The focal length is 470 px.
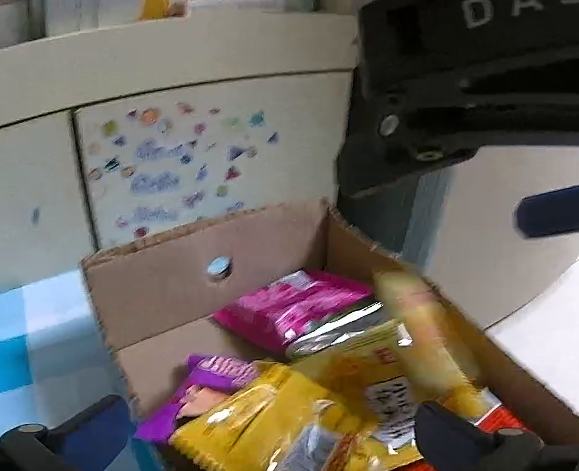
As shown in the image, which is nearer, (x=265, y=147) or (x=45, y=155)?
(x=45, y=155)

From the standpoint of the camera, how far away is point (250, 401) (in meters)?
0.187

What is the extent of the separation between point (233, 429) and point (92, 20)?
0.295 metres

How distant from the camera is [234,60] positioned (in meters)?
0.366

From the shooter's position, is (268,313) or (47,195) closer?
(268,313)

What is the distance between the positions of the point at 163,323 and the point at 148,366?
3.5cm

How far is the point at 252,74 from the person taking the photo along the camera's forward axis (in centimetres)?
38.3

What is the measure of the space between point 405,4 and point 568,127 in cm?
3.4

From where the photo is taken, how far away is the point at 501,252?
59.4cm

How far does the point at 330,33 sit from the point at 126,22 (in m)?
0.183

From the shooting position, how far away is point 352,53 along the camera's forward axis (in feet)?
1.391

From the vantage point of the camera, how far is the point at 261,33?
36.6 centimetres

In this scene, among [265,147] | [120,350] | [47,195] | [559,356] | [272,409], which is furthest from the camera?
[559,356]

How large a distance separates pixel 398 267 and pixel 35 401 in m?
0.265

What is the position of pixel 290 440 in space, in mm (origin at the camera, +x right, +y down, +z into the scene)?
(1, 81, 173)

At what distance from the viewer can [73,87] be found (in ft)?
0.999

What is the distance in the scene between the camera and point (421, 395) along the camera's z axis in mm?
222

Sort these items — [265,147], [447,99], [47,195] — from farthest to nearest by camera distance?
[265,147] > [47,195] > [447,99]

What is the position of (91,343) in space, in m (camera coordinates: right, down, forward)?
(-0.146, 0.077, 0.312)

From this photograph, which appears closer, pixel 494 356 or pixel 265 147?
pixel 494 356

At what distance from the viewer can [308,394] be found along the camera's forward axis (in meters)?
0.198

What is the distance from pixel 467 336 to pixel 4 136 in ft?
1.142

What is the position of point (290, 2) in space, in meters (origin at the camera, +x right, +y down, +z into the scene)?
(0.003, -0.213, 0.384)
